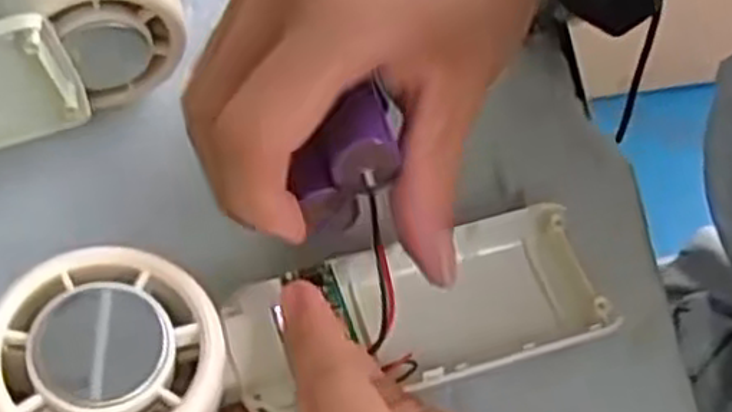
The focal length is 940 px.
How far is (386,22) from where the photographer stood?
0.224m

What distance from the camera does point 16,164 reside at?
30.3 cm

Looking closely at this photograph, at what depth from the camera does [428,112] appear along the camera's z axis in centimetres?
24.4

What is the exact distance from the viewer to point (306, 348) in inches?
8.63

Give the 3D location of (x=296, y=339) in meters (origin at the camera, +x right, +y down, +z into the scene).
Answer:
(-0.017, 0.032, 0.222)

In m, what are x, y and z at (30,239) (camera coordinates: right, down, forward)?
(-0.107, 0.011, 0.298)

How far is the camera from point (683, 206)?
0.686m

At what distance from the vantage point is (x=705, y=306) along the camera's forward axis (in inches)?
15.51

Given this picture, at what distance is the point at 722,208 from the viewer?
1.174 ft

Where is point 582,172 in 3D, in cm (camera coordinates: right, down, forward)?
(6.9, -1.0, 30.6)

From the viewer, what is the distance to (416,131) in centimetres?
24.5

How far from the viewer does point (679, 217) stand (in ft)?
2.248
